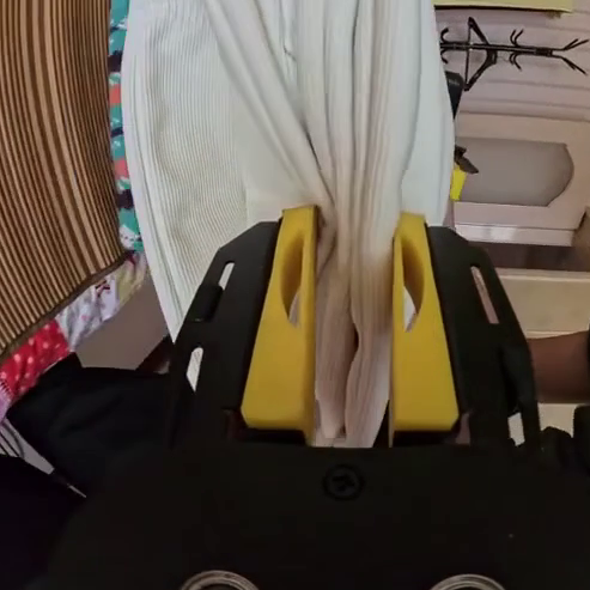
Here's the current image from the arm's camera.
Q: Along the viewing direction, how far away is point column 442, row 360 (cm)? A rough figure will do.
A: 7 centimetres.
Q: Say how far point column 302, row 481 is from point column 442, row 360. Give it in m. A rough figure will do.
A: 0.04 metres.
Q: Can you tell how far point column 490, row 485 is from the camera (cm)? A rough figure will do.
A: 5 centimetres.
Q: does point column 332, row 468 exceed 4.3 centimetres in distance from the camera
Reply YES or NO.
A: YES.
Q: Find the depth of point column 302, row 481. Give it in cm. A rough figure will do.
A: 6 centimetres.
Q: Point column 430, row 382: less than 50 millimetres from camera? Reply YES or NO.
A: NO.
